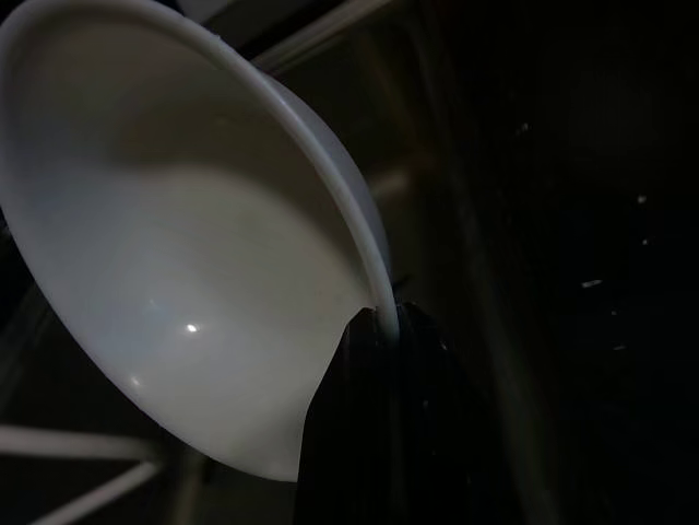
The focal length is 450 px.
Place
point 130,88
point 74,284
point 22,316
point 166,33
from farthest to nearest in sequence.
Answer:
point 22,316, point 74,284, point 130,88, point 166,33

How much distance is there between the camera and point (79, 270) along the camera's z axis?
0.155m

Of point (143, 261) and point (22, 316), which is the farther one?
point (22, 316)

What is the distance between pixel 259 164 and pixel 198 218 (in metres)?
0.035

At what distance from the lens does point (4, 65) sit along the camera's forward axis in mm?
100

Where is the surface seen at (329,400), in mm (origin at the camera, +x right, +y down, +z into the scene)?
(-4, 24, 74)

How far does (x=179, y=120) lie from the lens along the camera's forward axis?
0.125 m

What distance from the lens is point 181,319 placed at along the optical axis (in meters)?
0.167

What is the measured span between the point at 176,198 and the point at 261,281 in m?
0.039

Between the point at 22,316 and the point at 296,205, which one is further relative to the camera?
the point at 22,316

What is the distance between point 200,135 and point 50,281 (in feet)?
0.255

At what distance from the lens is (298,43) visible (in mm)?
438

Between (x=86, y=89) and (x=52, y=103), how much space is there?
0.036 ft

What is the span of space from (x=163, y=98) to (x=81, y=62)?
0.064ft

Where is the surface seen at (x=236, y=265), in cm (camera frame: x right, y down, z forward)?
(-4.0, 0.2, 15.2)

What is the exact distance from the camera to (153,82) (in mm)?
112

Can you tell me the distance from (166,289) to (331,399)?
112 mm

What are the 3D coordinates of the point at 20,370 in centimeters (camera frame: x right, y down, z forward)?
(-26.0, 8.8, 34.2)

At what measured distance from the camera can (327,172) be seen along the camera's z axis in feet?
0.250

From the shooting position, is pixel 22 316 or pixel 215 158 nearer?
pixel 215 158

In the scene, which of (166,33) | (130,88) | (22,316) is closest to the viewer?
(166,33)

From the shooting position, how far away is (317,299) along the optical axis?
0.457 feet

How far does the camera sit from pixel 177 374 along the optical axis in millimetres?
166
